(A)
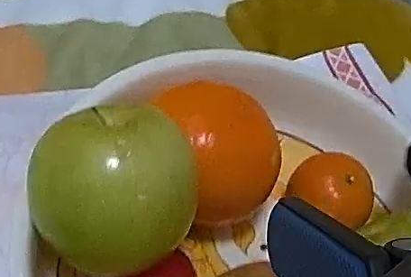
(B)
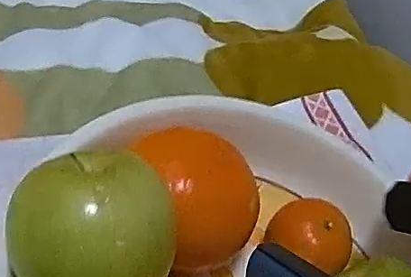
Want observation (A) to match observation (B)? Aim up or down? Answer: up
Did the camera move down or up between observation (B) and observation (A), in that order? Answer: down
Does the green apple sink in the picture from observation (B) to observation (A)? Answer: no
